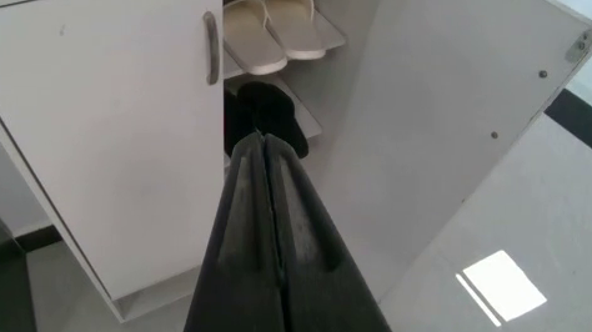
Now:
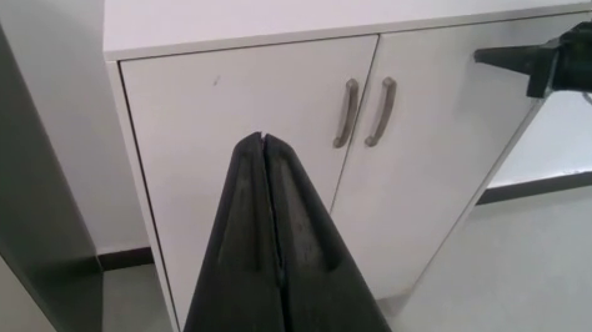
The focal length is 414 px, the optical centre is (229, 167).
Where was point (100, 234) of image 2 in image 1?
[9, 216]
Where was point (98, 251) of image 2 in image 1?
[13, 234]
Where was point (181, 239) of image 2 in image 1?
[78, 203]
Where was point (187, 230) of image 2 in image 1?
[82, 193]
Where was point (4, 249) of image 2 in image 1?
out of view
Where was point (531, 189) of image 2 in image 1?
hidden
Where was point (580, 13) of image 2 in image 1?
out of view
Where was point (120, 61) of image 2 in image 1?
out of view
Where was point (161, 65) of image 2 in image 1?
out of view
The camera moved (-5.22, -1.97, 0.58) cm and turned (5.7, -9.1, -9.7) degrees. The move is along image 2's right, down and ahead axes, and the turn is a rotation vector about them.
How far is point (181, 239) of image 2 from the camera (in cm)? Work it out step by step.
Same point in image 1: (78, 203)
Lens distortion: small
With the camera's turn undone = (78, 203) rotated by (-5.7, 9.1, 9.7) degrees = (140, 223)
Parallax in x = 140 - 181 = -41 px
Pixels from centre = 140 - 229 = -89 px
Depth = (focal length * move right - pixels from centre * move ahead) / parallax = (414 * (-5.22) - (-89) * 0.58) / (-41) = (-2161.08 - (-51.62)) / (-41) = -2109.46 / (-41) = 51.5 cm
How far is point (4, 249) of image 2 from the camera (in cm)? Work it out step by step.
Same point in image 1: out of view, so can't triangulate
Depth by eye ~ 47.0 cm
